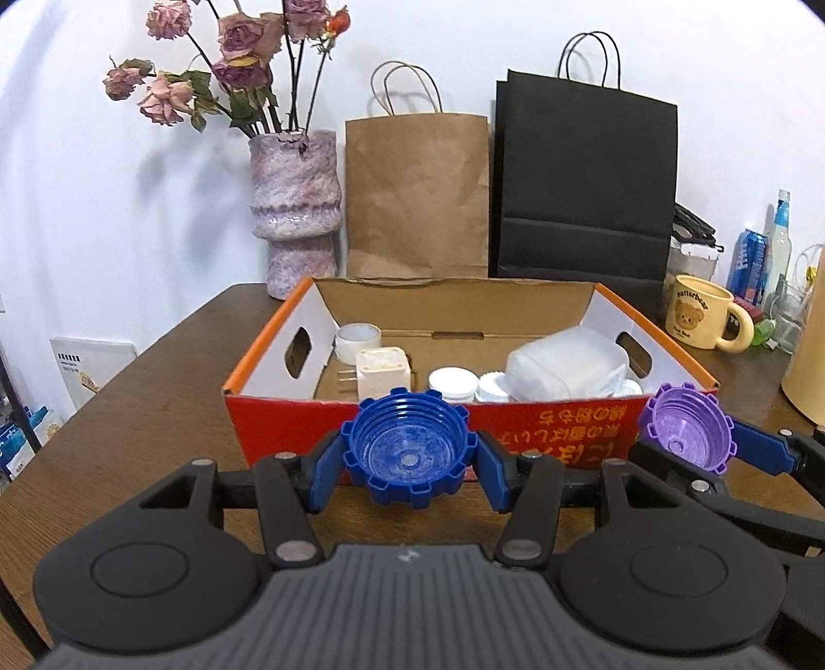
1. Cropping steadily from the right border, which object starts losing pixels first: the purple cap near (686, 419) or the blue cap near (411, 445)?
the purple cap
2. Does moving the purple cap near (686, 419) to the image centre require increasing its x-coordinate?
no
